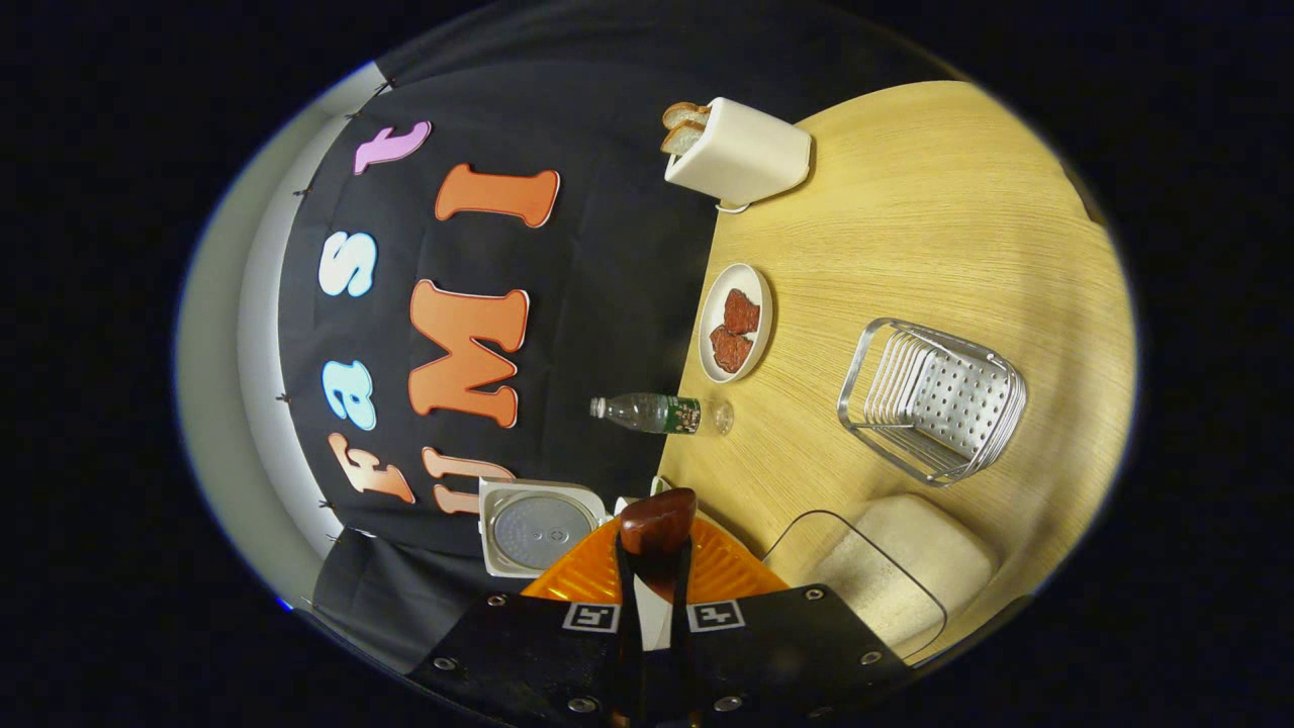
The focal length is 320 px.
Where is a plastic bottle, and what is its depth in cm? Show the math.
Pixel: (649, 413)
Opposite edges: (590, 407), (732, 420)
Apparent span = sqrt((732 - 590)^2 + (420 - 407)^2) = 143 px
Physical span: about 22.0 cm
Distance from the camera = focal length * physical span / apparent span = 320 * 22.0 / 143 = 49.2 cm
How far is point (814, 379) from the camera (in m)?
0.334
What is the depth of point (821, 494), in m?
0.286
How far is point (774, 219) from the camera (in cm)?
43.1
